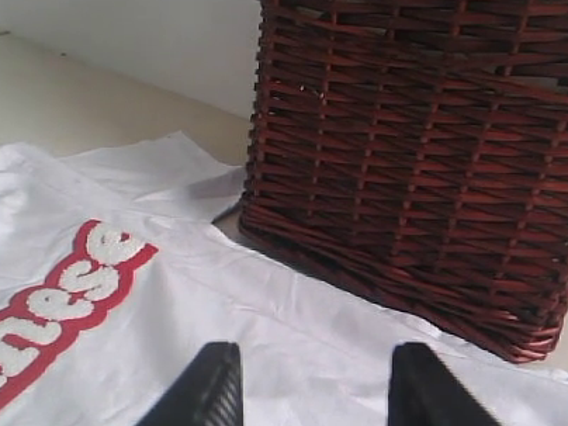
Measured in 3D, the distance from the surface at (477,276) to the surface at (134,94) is 51.4 centimetres.
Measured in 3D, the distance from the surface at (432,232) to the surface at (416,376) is 40.1 centimetres.
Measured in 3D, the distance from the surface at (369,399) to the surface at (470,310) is 11.7 centimetres.
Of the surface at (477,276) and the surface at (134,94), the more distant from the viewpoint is the surface at (134,94).
